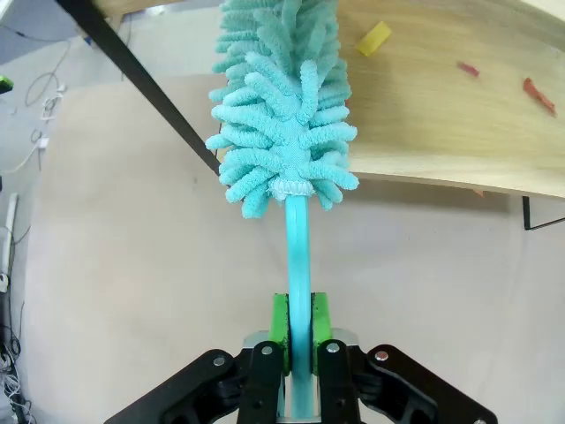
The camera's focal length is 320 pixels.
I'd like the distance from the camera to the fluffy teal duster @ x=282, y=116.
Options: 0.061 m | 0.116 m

0.116 m

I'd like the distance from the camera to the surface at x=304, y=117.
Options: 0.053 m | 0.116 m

0.116 m

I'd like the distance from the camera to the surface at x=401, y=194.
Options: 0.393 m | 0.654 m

0.393 m

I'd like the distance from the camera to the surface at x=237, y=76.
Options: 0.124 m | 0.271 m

0.124 m

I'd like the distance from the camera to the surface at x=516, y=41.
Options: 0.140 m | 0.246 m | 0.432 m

0.246 m

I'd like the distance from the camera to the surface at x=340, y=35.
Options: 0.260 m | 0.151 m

0.260 m

